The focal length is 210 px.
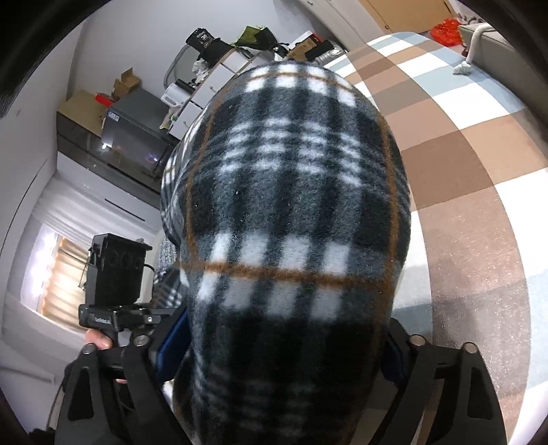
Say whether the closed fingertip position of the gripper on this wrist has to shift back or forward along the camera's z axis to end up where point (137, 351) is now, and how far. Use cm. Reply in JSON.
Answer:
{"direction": "back", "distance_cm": 7.5}

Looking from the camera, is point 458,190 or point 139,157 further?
point 139,157

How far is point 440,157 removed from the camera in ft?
0.441

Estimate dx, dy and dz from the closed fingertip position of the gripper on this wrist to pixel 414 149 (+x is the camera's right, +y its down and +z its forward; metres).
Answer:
(0.125, -0.119, 0.027)

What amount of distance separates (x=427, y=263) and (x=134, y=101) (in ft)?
7.919

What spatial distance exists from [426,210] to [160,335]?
0.597 ft

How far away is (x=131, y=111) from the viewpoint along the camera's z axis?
1.347 meters

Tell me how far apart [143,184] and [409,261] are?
2759 mm

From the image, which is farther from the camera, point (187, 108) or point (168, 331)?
point (187, 108)

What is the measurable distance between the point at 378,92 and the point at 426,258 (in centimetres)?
24.5

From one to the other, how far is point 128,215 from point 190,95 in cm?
208.7

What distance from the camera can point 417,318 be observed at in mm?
107

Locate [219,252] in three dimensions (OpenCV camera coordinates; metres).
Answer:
(-0.017, 0.004, 0.055)

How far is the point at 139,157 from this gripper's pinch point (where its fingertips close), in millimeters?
2404

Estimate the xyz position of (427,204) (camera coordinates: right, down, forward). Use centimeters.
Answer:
(11.3, -2.4, 13.3)

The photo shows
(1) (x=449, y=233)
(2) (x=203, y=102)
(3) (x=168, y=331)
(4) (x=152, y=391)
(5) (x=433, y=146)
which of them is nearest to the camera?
(4) (x=152, y=391)

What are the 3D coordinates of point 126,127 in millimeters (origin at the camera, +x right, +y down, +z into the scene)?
(-1485, -1045, 1406)

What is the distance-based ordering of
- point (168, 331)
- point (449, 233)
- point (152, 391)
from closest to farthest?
point (152, 391) → point (168, 331) → point (449, 233)

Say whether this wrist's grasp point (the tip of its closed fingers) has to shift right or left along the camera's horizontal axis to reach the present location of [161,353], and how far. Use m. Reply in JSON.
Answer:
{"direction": "left", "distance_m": 0.045}

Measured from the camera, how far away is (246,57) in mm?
1103

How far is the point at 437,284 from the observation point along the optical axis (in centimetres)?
10.7

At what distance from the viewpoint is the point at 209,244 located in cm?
5.6

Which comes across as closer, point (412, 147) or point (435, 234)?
point (435, 234)

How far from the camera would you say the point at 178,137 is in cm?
159.0

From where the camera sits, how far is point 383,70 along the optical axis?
23.4 cm

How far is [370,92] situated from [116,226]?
324.6 centimetres

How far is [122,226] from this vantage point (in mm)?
2402
